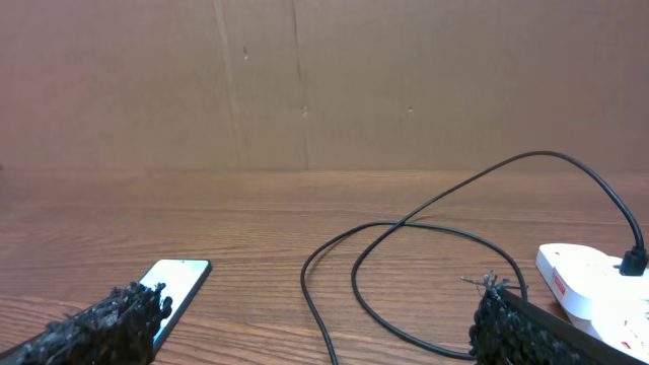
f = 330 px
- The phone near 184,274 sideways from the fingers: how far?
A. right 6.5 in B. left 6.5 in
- B
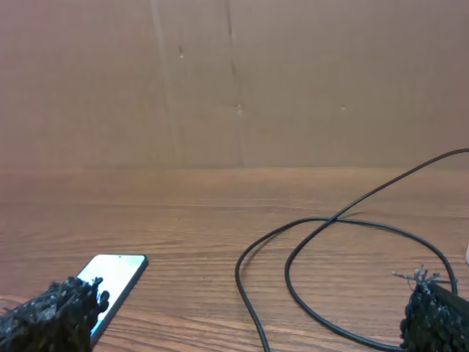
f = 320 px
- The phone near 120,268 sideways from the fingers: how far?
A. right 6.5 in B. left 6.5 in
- B
